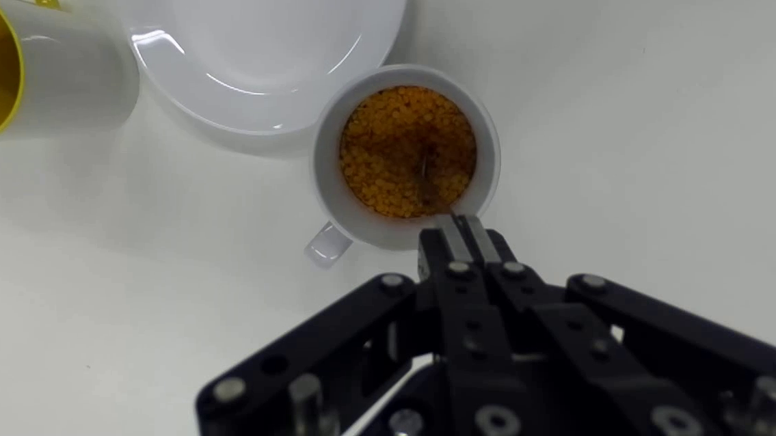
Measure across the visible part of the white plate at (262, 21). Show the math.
True span ≈ 18.0 cm
Opposite edges: (130, 39), (394, 39)
Span in the image = 394 - 130 = 264 px
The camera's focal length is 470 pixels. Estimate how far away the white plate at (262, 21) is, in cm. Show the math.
Distance = focal length * true span / span in the image = 470 * 18.0 / 264 = 32.0 cm
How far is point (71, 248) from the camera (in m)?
0.356
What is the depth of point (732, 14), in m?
0.274
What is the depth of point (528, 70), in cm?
29.3
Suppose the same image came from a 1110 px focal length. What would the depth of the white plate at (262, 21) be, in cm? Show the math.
Distance = focal length * true span / span in the image = 1110 * 18.0 / 264 = 75.7 cm
